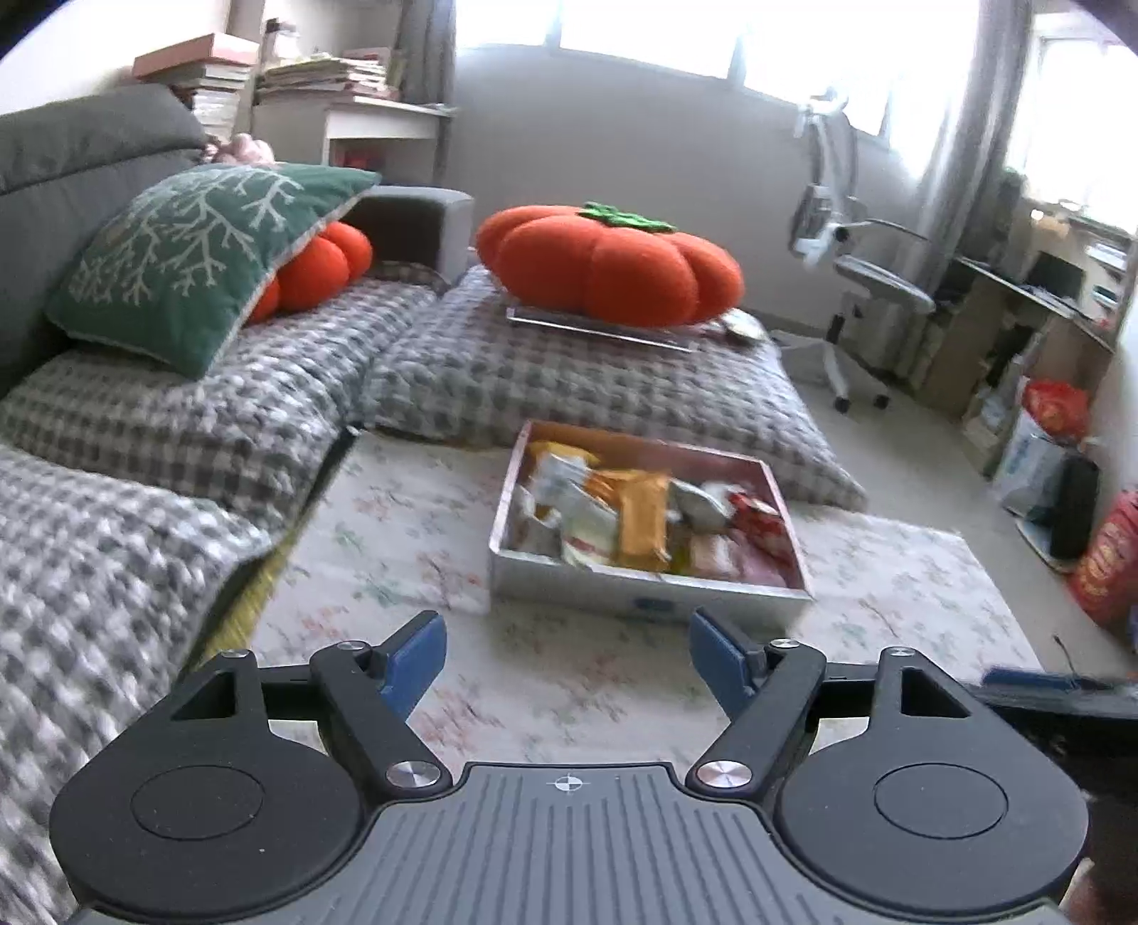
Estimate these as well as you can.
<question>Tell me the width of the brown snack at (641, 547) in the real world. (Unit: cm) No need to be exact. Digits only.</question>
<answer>4</answer>
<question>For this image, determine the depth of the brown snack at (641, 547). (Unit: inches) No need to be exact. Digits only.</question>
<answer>16</answer>
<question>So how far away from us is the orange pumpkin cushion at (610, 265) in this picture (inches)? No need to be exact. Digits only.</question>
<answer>23</answer>
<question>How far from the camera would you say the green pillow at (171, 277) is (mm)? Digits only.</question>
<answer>424</answer>
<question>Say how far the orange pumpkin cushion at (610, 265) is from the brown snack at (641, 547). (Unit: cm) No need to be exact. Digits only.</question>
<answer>36</answer>
